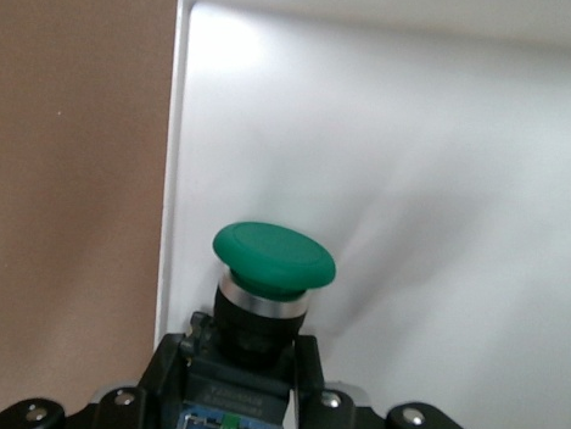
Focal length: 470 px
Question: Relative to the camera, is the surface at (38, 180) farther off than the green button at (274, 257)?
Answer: yes

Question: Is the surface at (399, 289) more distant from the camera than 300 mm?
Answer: no

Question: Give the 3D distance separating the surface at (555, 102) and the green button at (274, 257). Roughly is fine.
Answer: 10 cm

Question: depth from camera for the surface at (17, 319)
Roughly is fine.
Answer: 26 cm

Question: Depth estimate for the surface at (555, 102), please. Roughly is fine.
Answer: 15 cm

